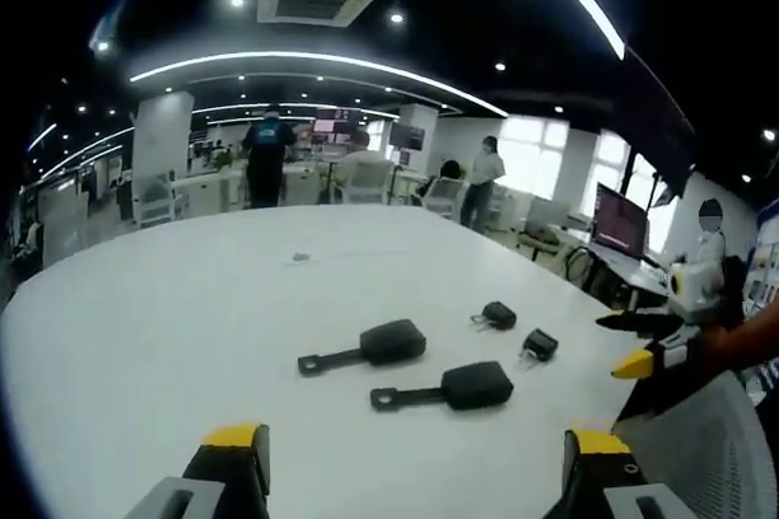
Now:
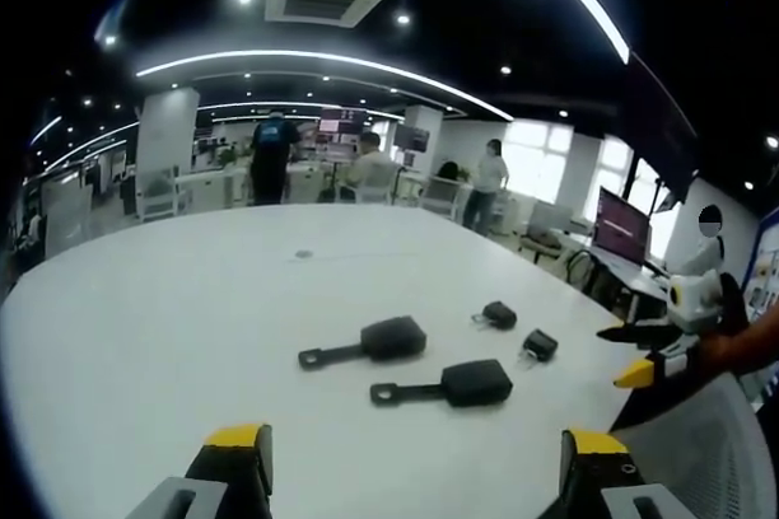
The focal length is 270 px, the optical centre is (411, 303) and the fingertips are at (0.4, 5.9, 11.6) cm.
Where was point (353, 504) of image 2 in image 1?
[351, 506]
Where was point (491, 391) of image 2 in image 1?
[492, 393]
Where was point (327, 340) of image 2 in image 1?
[325, 345]
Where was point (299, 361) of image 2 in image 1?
[298, 367]
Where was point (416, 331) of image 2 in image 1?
[415, 334]
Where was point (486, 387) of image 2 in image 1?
[487, 390]
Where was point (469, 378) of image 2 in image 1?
[469, 381]
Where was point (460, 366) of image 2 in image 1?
[460, 369]
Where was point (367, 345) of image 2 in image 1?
[366, 350]
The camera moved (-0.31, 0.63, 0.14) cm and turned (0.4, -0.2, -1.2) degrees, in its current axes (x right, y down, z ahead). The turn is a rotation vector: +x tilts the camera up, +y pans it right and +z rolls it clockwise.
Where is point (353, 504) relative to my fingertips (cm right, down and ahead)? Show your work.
In image 1: (351, 506)
Lens distortion: too large to triangulate
Depth ~ 16.3 cm
Right of the camera ~ -4.5 cm
Down from the camera ~ 15.5 cm
Offset = (right, down, depth) - fingertips = (-4.5, 15.5, 16.3) - (0.4, 5.9, 11.6) = (-4.9, 9.6, 4.7) cm
Between the fingers? no
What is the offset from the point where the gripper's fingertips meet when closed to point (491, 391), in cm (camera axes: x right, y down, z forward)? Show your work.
In image 1: (492, 393)
Lens distortion: small
Corrected for the turn = (492, 393) rotated by (-0.4, 0.2, 1.2) degrees = (491, 397)
Parallax in y = 397 - 391 = 6 px, too small to triangulate
Depth ~ 27.6 cm
Right of the camera ~ 8.8 cm
Down from the camera ~ 9.6 cm
Offset = (right, down, depth) - fingertips = (8.8, 9.6, 27.6) - (0.4, 5.9, 11.6) = (8.4, 3.7, 16.0) cm
Between the fingers? no
